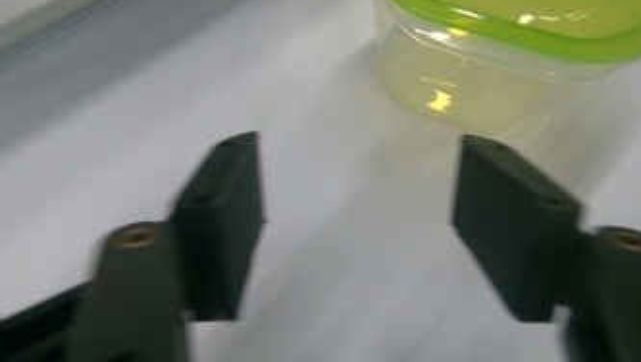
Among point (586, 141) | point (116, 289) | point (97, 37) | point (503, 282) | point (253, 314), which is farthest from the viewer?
point (97, 37)

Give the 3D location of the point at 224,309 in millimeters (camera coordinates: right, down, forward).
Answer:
(-18, 25, 81)

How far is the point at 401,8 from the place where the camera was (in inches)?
4.53

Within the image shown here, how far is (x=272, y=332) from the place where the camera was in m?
0.130

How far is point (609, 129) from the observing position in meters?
0.165

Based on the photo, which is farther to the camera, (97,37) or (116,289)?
(97,37)

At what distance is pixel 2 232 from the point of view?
5.70 inches

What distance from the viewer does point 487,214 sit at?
0.092 metres

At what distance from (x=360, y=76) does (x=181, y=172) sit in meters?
0.083

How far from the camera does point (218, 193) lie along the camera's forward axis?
0.260 ft

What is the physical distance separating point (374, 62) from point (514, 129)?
0.064m

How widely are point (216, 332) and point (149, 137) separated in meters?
0.078

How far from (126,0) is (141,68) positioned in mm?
43

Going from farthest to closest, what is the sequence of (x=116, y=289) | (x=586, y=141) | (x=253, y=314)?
(x=586, y=141) > (x=253, y=314) > (x=116, y=289)

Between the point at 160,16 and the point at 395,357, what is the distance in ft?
0.566

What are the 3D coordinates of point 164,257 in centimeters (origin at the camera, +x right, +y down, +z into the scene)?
(-2.6, 1.2, 6.9)

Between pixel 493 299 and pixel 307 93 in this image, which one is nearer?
pixel 493 299

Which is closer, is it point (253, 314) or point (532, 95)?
point (253, 314)

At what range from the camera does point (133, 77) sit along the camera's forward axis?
0.175 meters

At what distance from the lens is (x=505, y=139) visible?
0.162 m

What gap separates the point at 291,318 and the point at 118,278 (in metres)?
0.077

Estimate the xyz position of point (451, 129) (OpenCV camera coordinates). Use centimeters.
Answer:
(5.2, -2.0, 16.5)

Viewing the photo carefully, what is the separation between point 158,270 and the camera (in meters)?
0.066
